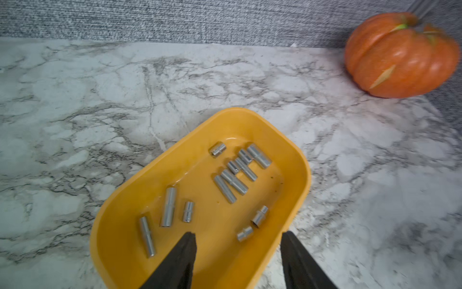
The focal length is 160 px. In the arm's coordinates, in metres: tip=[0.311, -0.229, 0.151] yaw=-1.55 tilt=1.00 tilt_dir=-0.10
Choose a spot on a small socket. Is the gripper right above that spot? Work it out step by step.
Small socket: pixel (245, 233)
Going straight down, the gripper lands at: (216, 242)
Offset right in the picture ≈ 0.039 m
Offset up in the picture ≈ 0.011 m
Picture right, in the arm's axes = (cos(yaw), sin(yaw)) = (cos(-1.55), sin(-1.55)) = (0.021, -1.000)
Picture up, in the arm's axes = (-sin(yaw), cos(yaw)) = (1.000, 0.021)
Move = offset right × picture right + offset up × picture up = 0.039 × (0.021, -1.000) + 0.011 × (1.000, 0.021) = (0.012, -0.039) m
Target = tip + move = (0.311, -0.229) + (0.012, -0.039) = (0.323, -0.268) m
Length of the move = √(0.012² + (-0.039)²) = 0.041 m
Lined up (within 0.02 m)? 0.041 ≥ 0.02, so no
